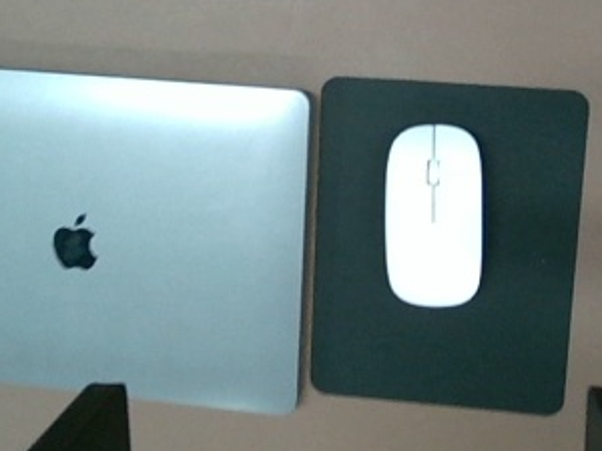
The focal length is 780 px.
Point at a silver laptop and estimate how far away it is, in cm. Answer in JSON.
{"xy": [71, 229], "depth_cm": 50.0}
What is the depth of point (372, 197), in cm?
48.7
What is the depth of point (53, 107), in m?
0.49
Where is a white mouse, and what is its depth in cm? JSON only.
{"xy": [432, 165], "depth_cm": 47.1}
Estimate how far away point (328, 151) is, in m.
0.49
